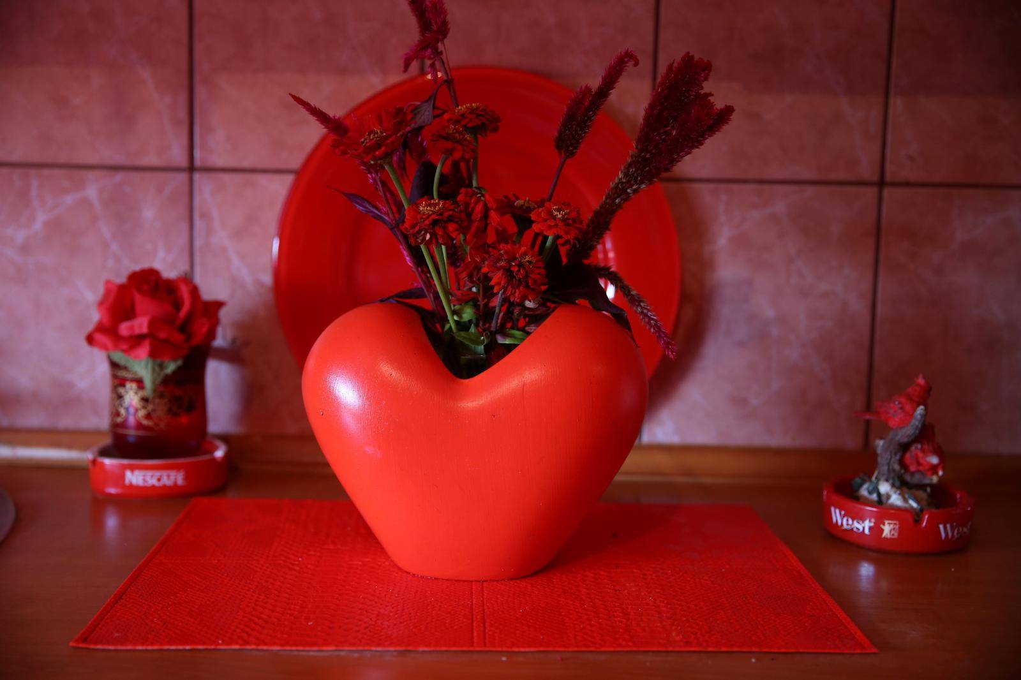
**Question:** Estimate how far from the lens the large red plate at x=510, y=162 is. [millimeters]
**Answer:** 927

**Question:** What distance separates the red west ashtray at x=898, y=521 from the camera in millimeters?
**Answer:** 795

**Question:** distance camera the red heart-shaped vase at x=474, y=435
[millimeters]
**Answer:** 700

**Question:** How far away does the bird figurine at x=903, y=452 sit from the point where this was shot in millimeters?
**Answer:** 808

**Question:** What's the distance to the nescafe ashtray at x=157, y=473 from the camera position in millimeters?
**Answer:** 871

